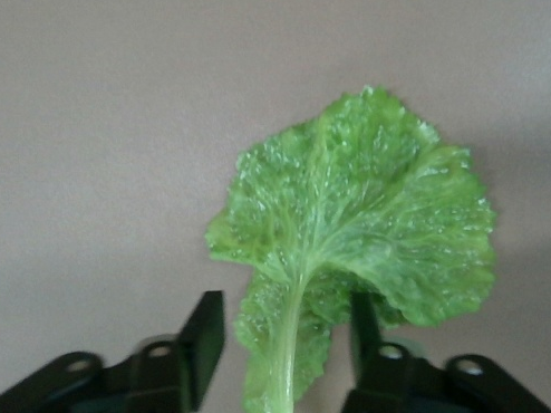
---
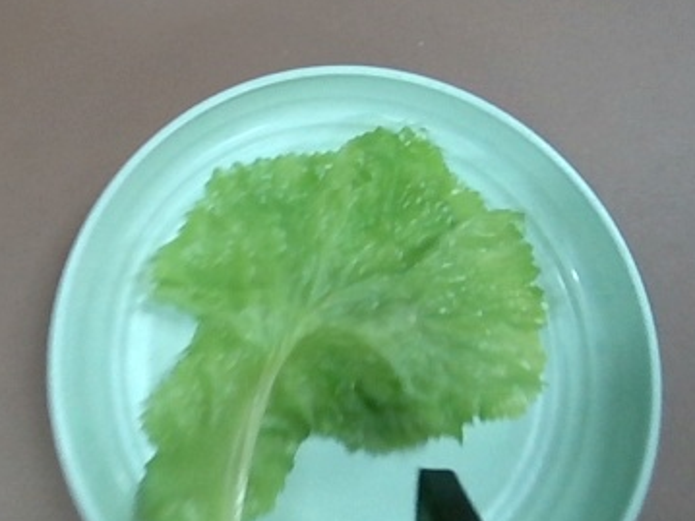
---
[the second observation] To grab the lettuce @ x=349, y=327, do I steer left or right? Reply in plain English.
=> The answer is right.
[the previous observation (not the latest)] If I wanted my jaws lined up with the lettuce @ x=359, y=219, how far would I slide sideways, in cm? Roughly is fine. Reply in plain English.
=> 3 centimeters right, more or less.
